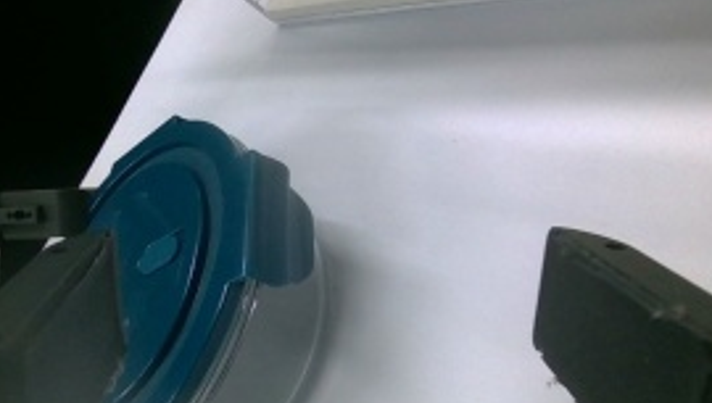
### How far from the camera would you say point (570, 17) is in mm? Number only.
219

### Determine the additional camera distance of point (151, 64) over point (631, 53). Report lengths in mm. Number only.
304

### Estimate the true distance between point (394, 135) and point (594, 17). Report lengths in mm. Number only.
84

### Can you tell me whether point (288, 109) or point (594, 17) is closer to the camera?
point (594, 17)

